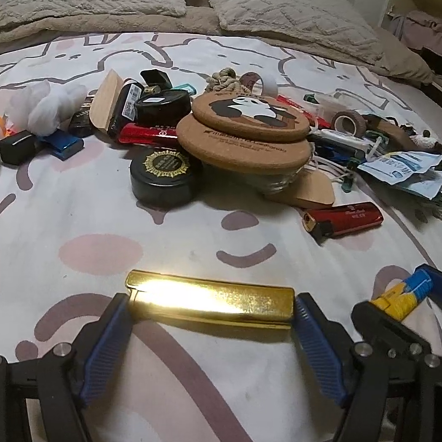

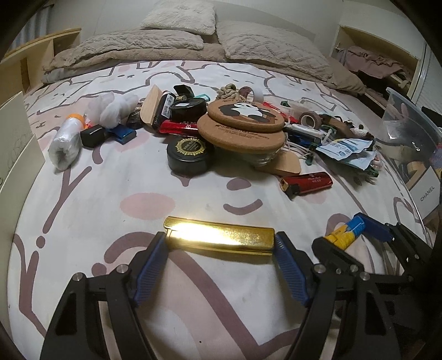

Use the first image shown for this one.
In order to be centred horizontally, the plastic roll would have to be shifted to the left.
